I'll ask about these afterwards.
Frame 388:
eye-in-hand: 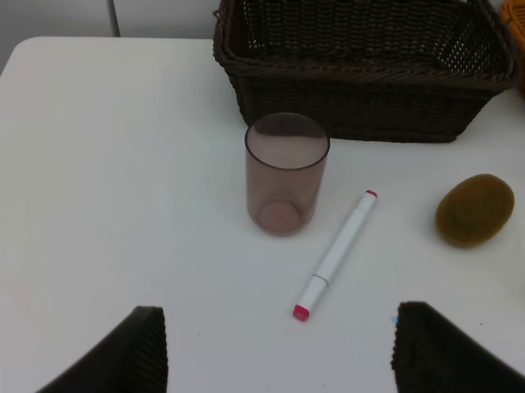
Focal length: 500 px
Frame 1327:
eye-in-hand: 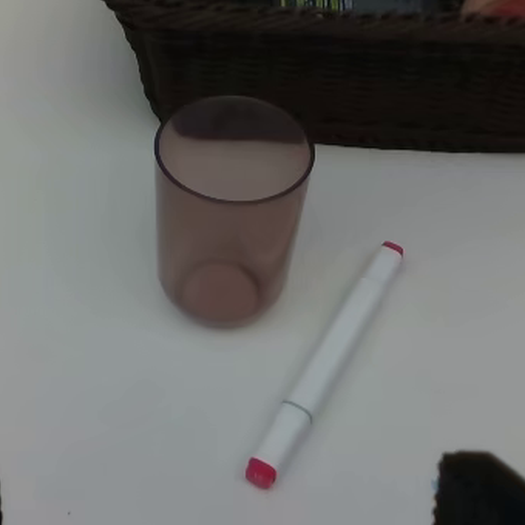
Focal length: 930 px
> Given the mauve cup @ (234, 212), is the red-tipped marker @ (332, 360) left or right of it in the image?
right
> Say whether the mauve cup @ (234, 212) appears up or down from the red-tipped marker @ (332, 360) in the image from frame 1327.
up
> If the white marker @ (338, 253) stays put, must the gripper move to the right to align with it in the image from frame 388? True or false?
True.
